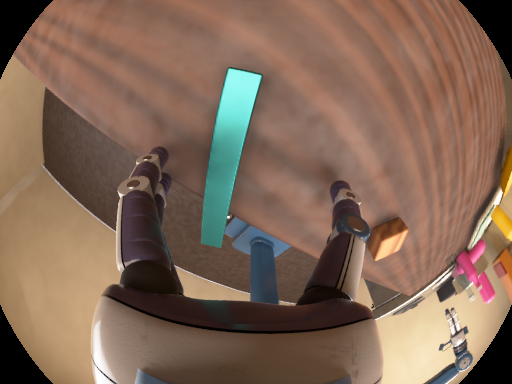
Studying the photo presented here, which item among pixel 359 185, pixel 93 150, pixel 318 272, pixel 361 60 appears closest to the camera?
pixel 318 272

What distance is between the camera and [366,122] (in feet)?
0.376

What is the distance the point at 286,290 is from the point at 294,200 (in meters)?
2.538

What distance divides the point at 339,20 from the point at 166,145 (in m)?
0.177

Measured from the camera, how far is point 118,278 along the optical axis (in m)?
1.233

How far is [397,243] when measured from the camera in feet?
0.547

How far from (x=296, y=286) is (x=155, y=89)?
257.5cm

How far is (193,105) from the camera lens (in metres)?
0.110

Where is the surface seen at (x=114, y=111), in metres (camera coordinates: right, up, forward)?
(-0.131, 0.075, 0.104)

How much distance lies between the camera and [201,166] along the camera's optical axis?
13.9 centimetres

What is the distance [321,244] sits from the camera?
0.197m

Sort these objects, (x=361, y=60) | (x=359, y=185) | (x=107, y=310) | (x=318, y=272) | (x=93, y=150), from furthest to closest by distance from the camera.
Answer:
(x=93, y=150), (x=359, y=185), (x=361, y=60), (x=318, y=272), (x=107, y=310)

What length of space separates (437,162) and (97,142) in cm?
184.4

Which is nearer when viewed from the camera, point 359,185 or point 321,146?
point 321,146

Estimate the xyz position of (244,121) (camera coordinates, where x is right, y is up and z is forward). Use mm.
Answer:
(-8, 47, 106)

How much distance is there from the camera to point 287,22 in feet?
0.245

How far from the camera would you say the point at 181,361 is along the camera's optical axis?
0.052 ft

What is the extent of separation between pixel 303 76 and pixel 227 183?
10.1cm

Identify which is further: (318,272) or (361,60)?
(361,60)

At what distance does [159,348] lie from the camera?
0.056 ft

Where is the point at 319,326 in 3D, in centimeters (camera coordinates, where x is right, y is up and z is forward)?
(1.4, -3.0, 2.7)

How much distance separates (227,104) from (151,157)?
2.38 inches

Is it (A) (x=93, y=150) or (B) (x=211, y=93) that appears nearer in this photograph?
(B) (x=211, y=93)
